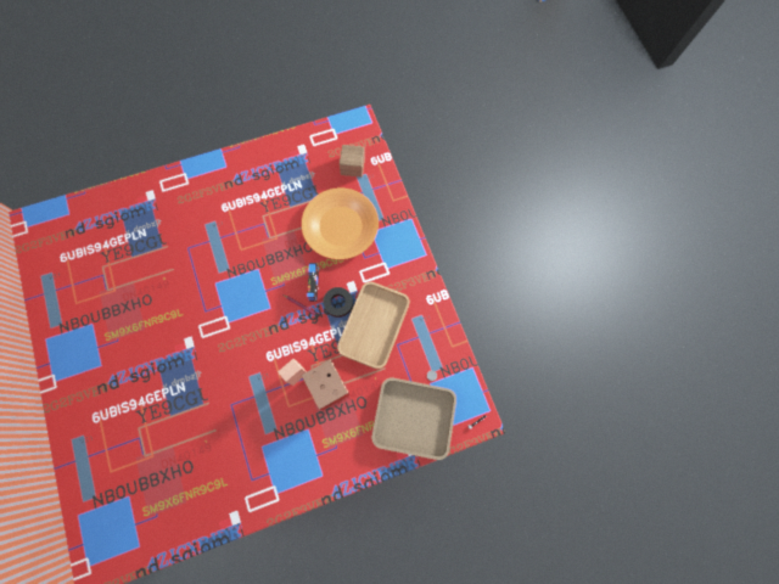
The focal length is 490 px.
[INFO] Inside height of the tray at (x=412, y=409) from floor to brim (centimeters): 2
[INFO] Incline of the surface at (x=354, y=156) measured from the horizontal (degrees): 0
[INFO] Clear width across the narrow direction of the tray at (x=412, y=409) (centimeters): 13
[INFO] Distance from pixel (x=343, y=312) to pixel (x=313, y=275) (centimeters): 10
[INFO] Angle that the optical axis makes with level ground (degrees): 74
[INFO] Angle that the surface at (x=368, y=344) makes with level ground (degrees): 0
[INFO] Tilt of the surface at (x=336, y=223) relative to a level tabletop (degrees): 0
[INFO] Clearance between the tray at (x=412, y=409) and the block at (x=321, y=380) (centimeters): 6
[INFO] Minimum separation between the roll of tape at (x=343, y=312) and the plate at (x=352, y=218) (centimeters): 6
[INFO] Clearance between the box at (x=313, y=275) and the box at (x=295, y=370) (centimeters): 13
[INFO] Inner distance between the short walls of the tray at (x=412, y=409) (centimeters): 14
